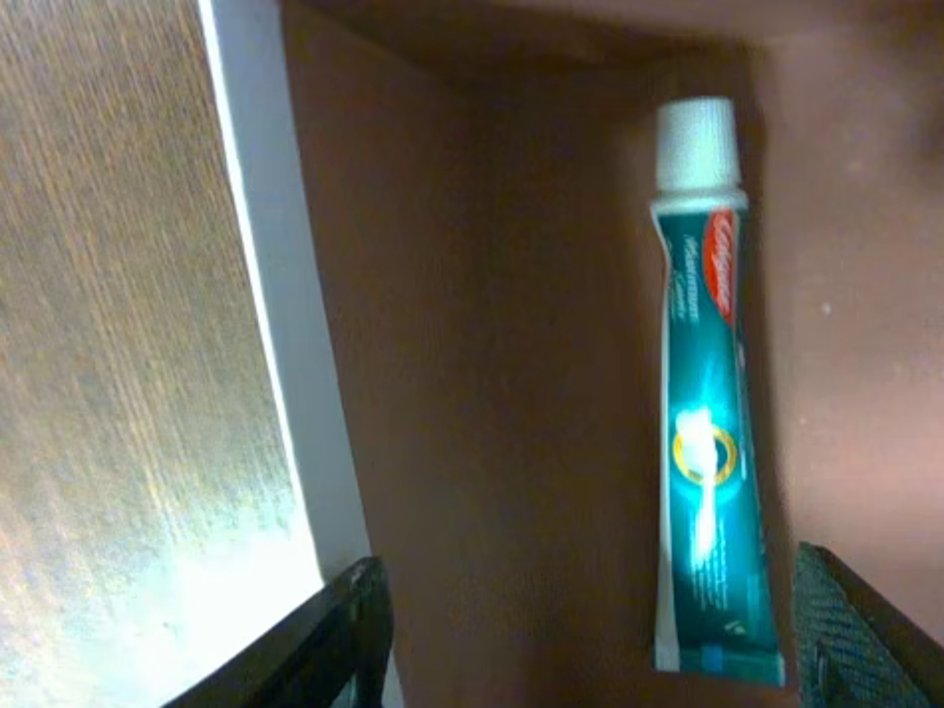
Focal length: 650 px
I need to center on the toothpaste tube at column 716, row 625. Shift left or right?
right
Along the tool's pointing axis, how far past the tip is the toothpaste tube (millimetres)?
approx. 50 millimetres
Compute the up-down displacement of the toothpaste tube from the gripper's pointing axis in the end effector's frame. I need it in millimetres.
down 60 millimetres
